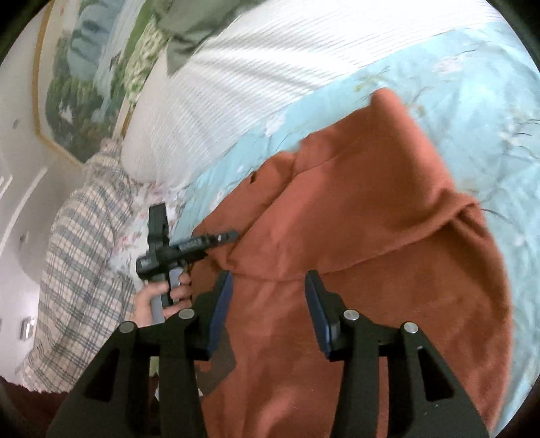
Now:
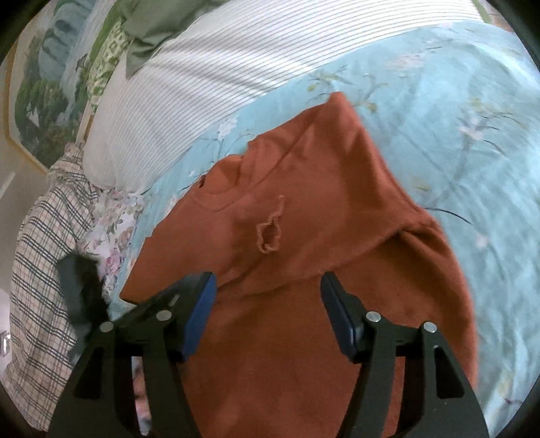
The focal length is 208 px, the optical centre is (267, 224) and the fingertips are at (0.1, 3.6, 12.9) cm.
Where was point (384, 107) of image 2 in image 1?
[432, 111]
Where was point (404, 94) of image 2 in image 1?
[449, 98]
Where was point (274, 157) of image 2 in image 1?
[327, 154]
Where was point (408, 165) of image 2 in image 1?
[457, 168]
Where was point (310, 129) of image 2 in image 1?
[361, 128]
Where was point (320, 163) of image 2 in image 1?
[371, 160]
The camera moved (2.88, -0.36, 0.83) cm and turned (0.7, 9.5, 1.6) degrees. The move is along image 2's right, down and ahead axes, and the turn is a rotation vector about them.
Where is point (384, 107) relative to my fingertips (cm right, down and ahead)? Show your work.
In image 1: (432, 111)
Lens distortion: too large to triangulate
Depth: about 19.0 cm
Right of the camera: about 14.0 cm
Down from the camera: about -14.0 cm
From the fingertips = (right, down, depth) - fingertips = (14.0, -14.0, 19.0) - (0.1, 3.6, 12.9) = (13.9, -17.6, 6.1) cm
Is that point where the fingertips would close? no
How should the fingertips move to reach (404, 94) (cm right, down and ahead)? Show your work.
In image 1: (449, 98)
Lens distortion: too large to triangulate
Depth: about 17.3 cm
Right of the camera: about 16.7 cm
Down from the camera: about -15.9 cm
From the fingertips = (right, down, depth) - fingertips = (16.7, -15.9, 17.3) - (0.1, 3.6, 12.9) = (16.6, -19.5, 4.4) cm
Is that point where the fingertips would close? no
